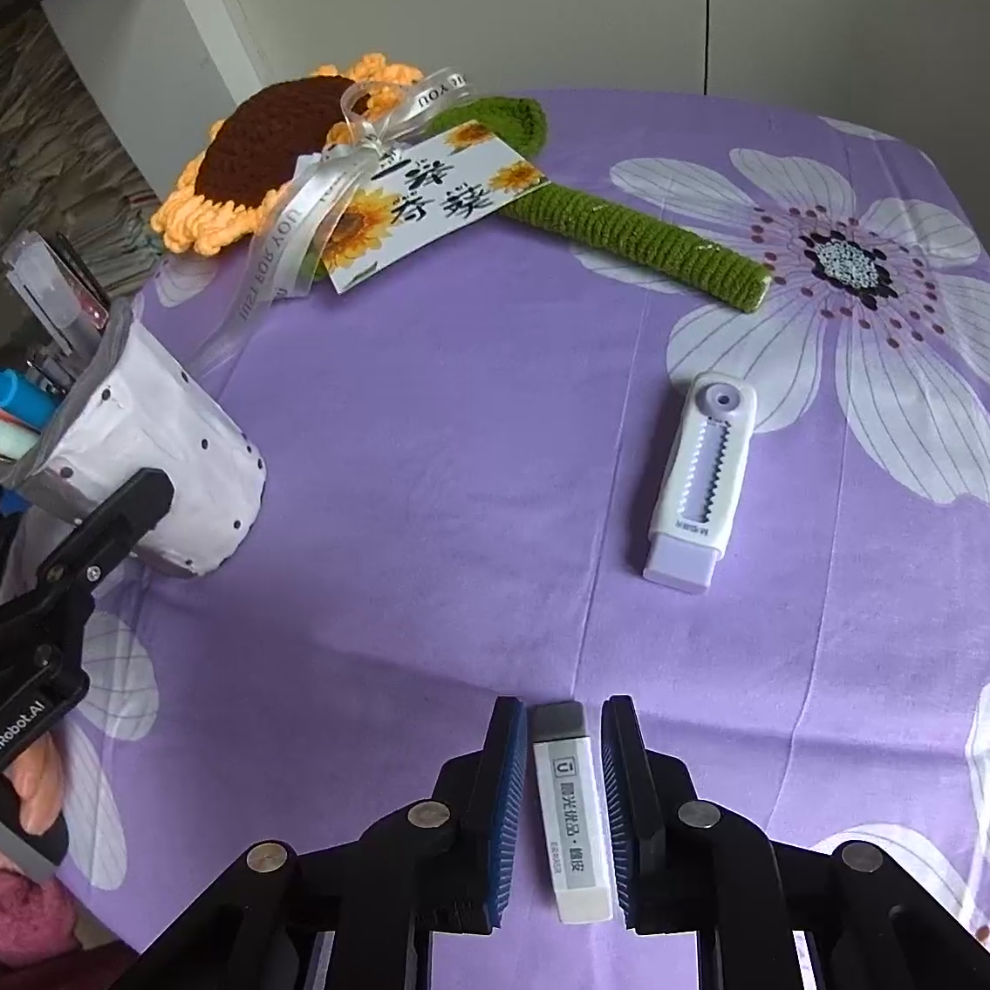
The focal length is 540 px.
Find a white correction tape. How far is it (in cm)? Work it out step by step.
Position in the image: (699, 481)
Opposite edges: (666, 472), (741, 492)
Size in the image = √((741 − 666)² + (492 − 472)²) = 78 px
Physical size ≈ 2.4 cm
Depth = focal length × physical size ÷ size in the image = 540 × 2.4 ÷ 78 = 16.6 cm
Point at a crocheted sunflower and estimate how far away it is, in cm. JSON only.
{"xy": [266, 160], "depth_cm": 21.1}
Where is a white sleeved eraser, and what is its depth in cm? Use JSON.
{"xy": [572, 815], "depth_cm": 13.8}
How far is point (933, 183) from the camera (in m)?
0.229
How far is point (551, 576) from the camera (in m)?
0.169
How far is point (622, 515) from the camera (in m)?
0.173
